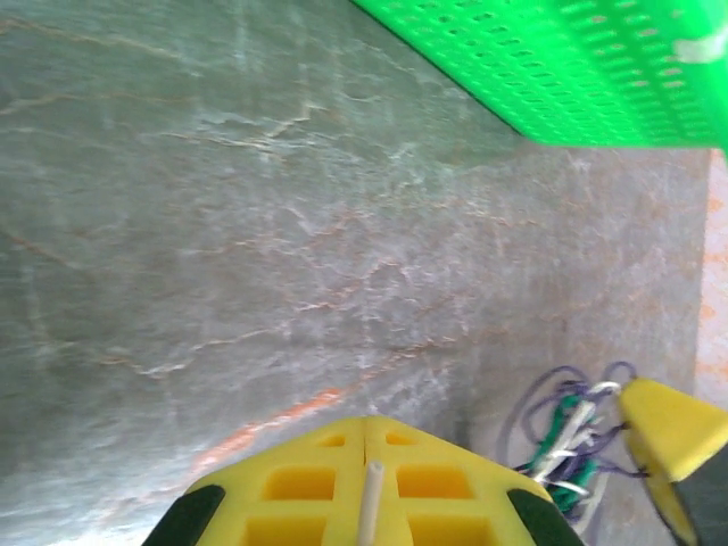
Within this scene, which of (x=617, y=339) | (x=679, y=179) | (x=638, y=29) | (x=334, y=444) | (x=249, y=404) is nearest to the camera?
(x=334, y=444)

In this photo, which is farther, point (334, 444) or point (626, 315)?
point (626, 315)

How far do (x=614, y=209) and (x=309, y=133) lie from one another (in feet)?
0.89

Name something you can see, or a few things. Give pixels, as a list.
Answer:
- whitish cable (370,501)

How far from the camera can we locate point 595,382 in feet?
1.01

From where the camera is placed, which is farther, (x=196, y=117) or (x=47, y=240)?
(x=196, y=117)

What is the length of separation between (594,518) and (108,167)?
36.6cm

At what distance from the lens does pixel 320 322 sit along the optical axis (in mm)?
149

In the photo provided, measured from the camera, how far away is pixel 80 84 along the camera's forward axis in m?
0.10

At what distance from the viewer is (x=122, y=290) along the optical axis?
0.11 meters

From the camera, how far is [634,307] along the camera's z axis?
35.7cm

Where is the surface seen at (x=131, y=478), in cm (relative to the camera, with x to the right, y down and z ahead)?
(-5.7, 5.1, 11.1)

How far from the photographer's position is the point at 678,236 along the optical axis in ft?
1.44

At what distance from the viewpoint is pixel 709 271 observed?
1.910ft

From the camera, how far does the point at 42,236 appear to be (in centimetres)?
9.8

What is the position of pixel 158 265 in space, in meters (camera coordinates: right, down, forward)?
(-0.051, -0.002, 0.115)

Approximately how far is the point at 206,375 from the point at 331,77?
0.10 m

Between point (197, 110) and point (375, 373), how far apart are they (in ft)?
0.35
